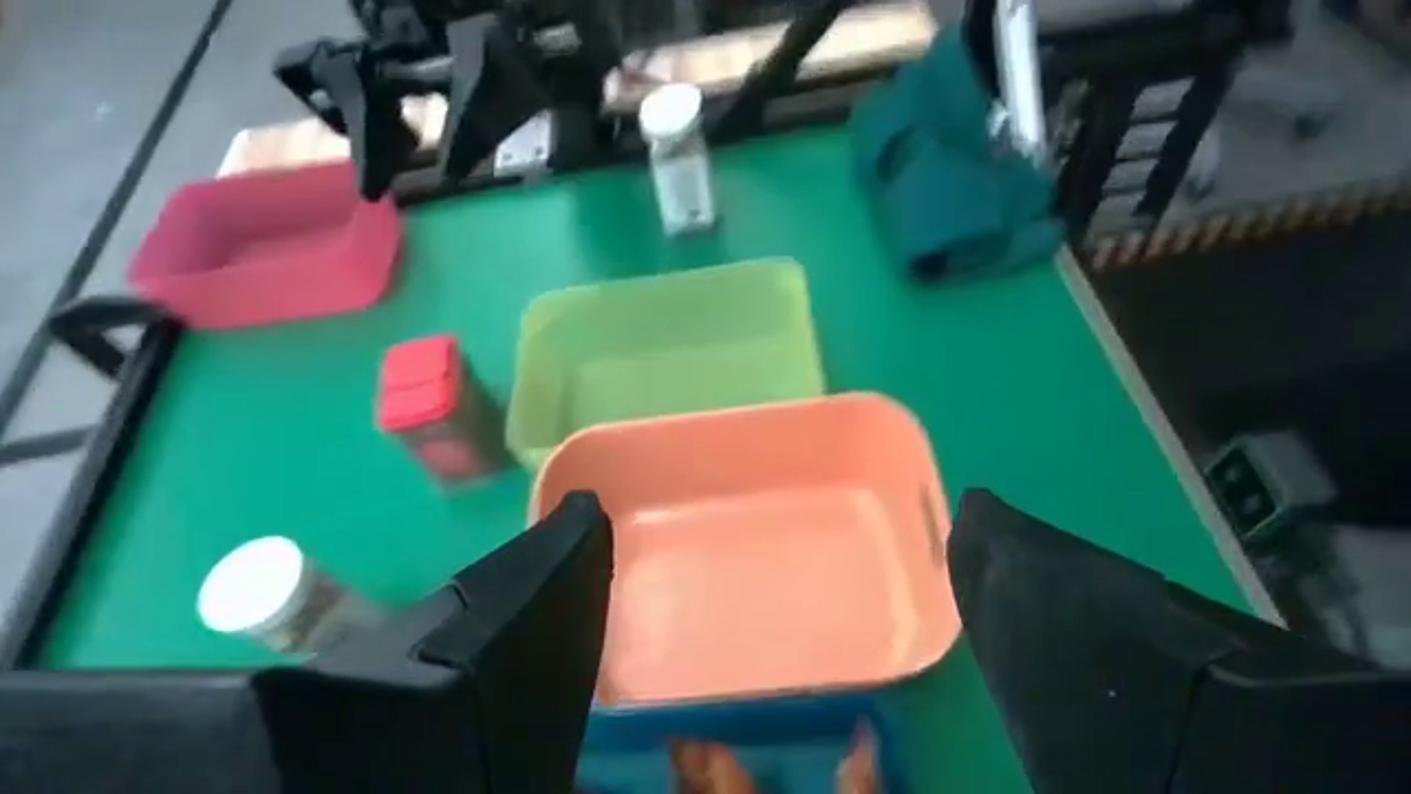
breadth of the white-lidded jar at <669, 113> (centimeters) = 4.5
